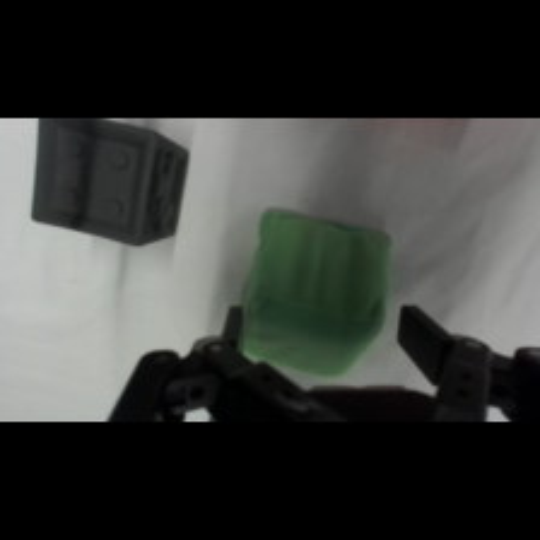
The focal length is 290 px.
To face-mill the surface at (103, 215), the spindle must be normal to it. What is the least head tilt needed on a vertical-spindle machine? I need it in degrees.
about 8 deg

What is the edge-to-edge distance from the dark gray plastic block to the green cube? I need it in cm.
about 5.2 centimetres

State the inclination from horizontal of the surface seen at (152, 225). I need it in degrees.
about 89 deg

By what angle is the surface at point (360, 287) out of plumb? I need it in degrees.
about 64 deg

